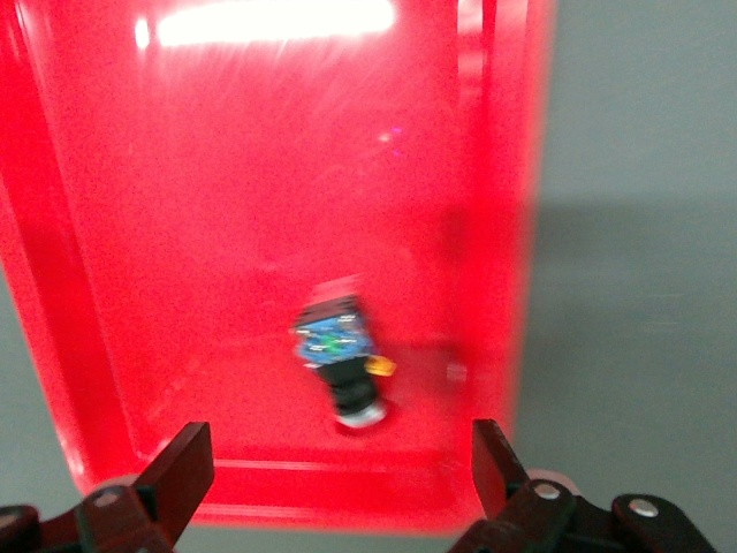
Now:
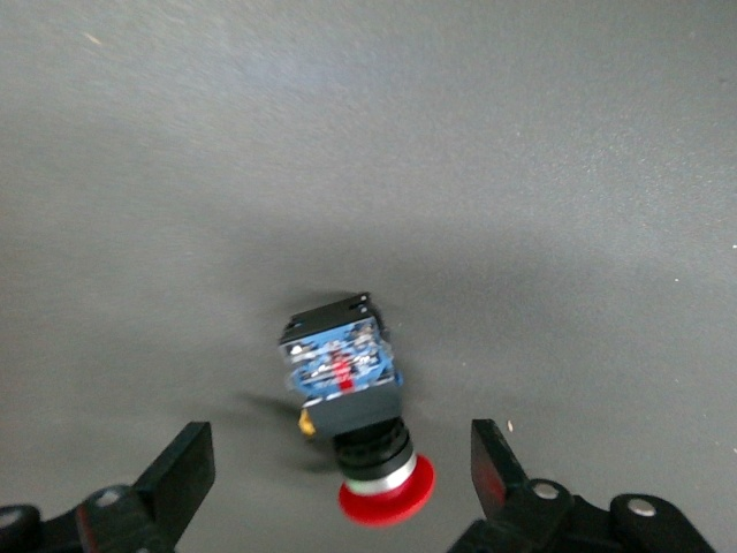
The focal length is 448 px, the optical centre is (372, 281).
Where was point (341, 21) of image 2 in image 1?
out of view
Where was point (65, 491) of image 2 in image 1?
[664, 210]
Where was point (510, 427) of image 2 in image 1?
out of view
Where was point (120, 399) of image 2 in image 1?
[719, 105]
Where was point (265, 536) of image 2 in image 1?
out of view
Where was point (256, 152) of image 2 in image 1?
out of view
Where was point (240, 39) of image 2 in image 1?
out of view
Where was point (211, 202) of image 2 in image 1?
out of view
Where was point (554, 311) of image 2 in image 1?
out of view
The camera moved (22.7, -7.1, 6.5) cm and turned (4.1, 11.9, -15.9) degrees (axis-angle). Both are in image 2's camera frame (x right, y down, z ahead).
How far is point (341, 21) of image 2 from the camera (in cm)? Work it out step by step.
Match in image 1: out of view, so can't triangulate
Depth by eye ≈ 14.2 cm
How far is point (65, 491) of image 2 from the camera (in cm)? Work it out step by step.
Match in image 1: (664, 210)
Lens distortion: small
Without the rotation = (664, 210) rotated by (-4.1, -11.9, 15.9) degrees = (549, 310)
Shift in x = 549 - 65 = 484 px
Pixels from centre = 549 - 372 = 177 px
Depth = (focal length × move right - pixels from centre × move ahead) / shift = (448 × 22.7 - 177 × 6.5) / 484 = (10169.6 - 1150.5) / 484 = 9019.1 / 484 = 18.6 cm
